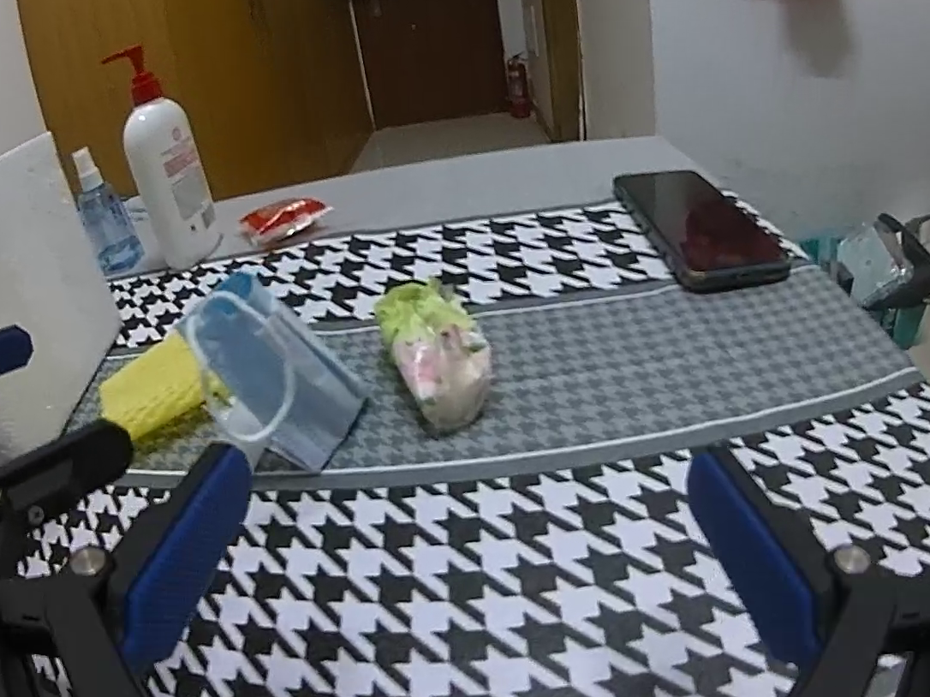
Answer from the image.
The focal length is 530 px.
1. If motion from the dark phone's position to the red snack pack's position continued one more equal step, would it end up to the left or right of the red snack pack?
left
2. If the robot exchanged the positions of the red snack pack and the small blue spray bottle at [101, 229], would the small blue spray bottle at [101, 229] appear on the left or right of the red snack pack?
right
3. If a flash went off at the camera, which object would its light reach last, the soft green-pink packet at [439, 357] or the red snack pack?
the red snack pack
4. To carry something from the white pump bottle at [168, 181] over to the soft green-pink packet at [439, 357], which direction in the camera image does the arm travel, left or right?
right
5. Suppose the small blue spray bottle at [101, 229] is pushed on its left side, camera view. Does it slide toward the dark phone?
yes
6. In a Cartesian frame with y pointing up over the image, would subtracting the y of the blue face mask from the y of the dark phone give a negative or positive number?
positive
